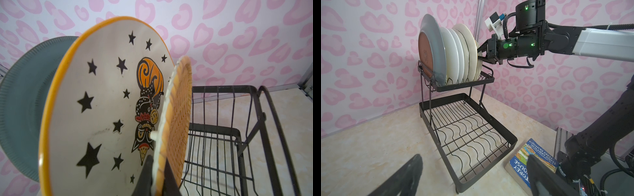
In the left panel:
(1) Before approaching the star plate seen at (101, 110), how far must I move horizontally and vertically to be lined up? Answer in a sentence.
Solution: Move 4.6cm to the left and 3.6cm up.
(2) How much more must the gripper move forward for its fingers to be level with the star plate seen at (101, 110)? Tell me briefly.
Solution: About 2.0cm, forward only.
